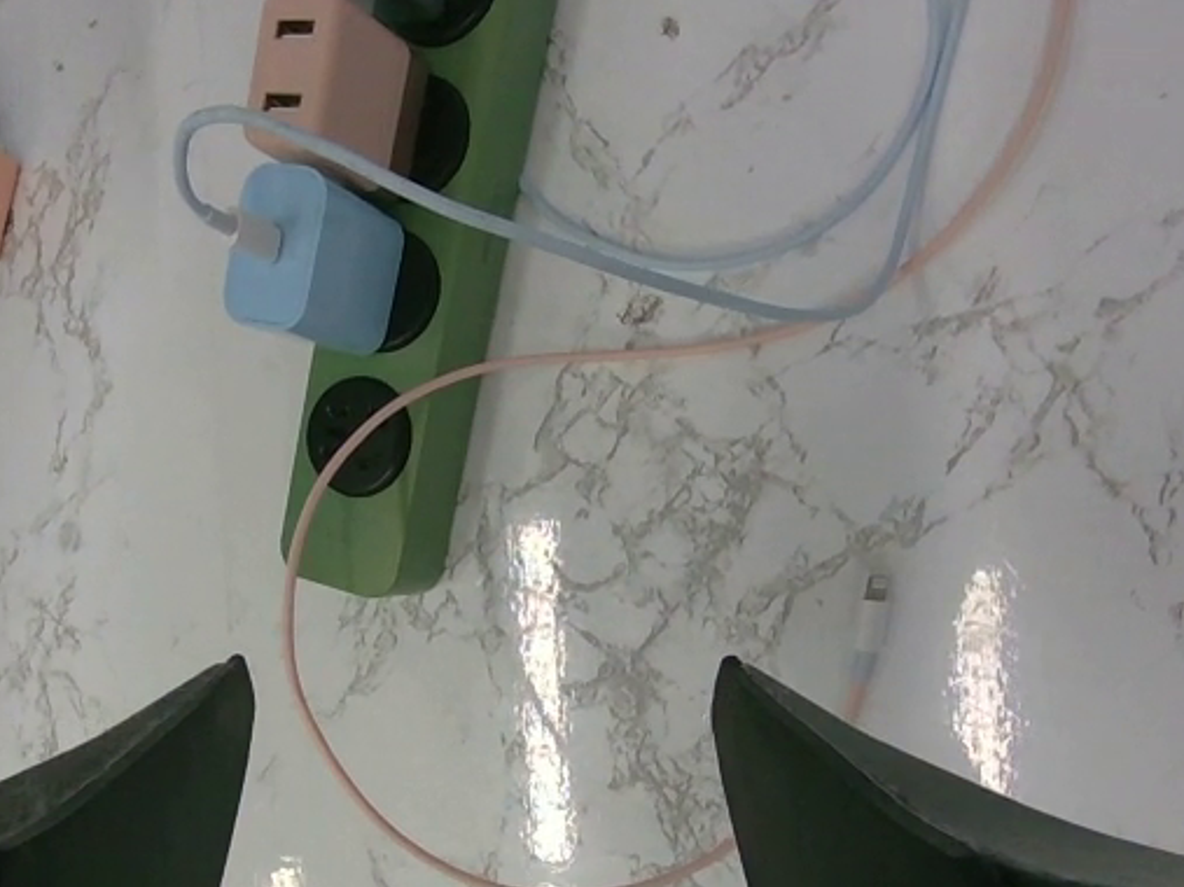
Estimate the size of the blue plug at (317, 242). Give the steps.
Real span ≈ 3.9 cm
Endpoints: (300, 333), (330, 180)
Apparent span = √((330 − 300)² + (333 − 180)²) = 156 px
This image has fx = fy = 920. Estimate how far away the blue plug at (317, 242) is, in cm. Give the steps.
Depth = focal length × real span / apparent span = 920 × 3.9 / 156 = 23.0 cm
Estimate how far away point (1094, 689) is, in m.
0.233
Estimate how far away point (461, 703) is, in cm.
30.4
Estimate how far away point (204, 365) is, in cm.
34.1
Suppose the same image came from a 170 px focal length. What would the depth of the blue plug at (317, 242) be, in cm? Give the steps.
Depth = focal length × real span / apparent span = 170 × 3.9 / 156 = 4.2 cm
